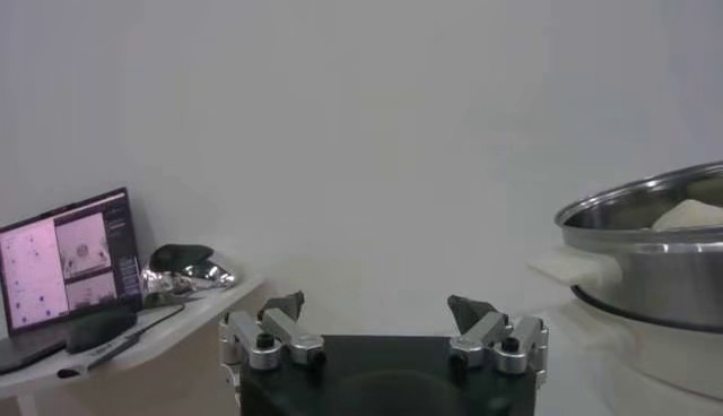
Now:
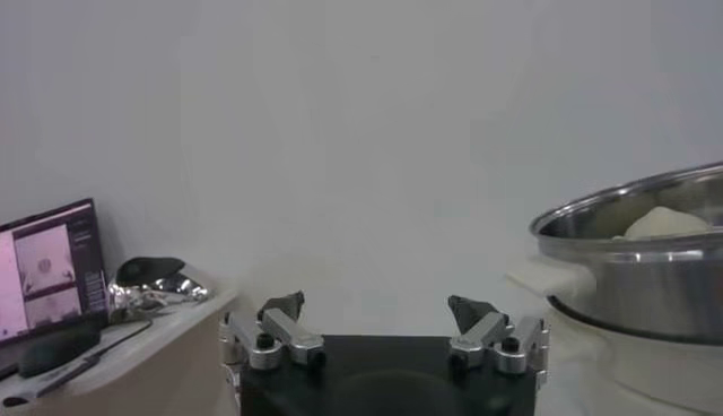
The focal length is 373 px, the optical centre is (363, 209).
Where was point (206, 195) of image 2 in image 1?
[233, 185]
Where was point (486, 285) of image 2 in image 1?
[507, 276]
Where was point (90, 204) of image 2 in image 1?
[124, 193]
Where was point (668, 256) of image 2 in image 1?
[697, 246]
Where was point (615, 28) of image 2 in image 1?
[646, 16]
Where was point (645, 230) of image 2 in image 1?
[674, 221]
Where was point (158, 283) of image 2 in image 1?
[188, 269]
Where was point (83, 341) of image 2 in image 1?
[120, 323]
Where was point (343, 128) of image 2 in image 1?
[367, 120]
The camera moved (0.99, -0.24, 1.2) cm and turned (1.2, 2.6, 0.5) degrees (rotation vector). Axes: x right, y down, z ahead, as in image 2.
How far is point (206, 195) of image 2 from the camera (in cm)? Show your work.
Match in image 1: (233, 185)
Lens distortion: small
Without the rotation = (233, 185) rotated by (-1.2, -2.6, -0.5) degrees = (214, 194)
Shift in x = 214 - 206 = 8 px, too small to triangulate
Depth ≈ 71.5 cm
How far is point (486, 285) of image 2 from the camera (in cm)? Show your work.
Match in image 1: (507, 276)
Lens distortion: small
Without the rotation = (507, 276) rotated by (-1.2, -2.6, -0.5) degrees = (489, 282)
Shift in x = 489 - 486 = 3 px, too small to triangulate
Depth ≈ 67.3 cm
